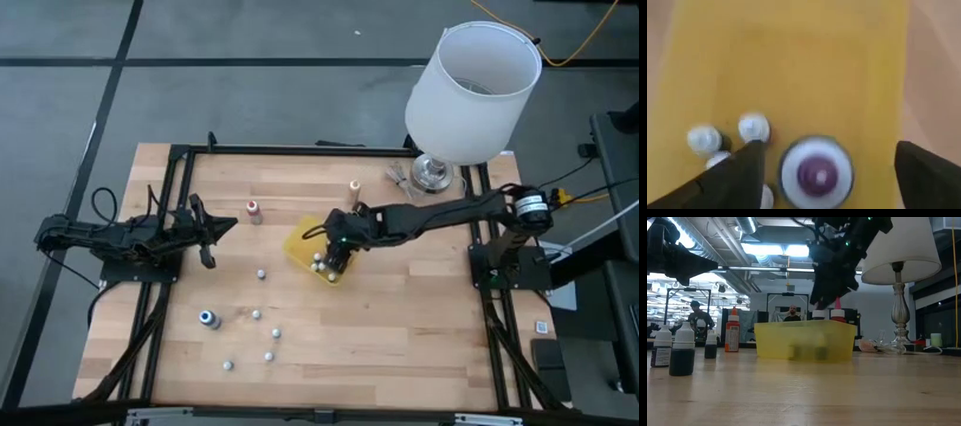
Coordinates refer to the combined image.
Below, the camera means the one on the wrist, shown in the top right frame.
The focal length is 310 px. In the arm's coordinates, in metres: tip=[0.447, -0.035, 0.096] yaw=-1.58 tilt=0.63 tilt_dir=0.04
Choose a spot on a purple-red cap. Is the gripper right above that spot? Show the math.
Purple-red cap: pixel (817, 174)
Where the gripper would land: (834, 163)
Error right in the picture ≈ -0.007 m
Error up in the picture ≈ -0.004 m
Picture right, in the arm's axes = (cos(yaw), sin(yaw)) = (cos(-1.58), sin(-1.58)) = (-0.009, -1.000)
Picture up, in the arm's axes = (-sin(yaw), cos(yaw)) = (1.000, -0.009)
Move = error right * picture right + error up * picture up = -0.007 * (-0.009, -1.000) + (-0.004) * (1.000, -0.009) = (-0.004, 0.007) m
Target = tip + move = (0.447, -0.035) + (-0.004, 0.007) = (0.443, -0.028) m
Distance to move = sqrt((-0.004)^2 + 0.007^2) = 0.008 m
Lined up (within 0.02 m)? 0.008 < 0.02, so yes
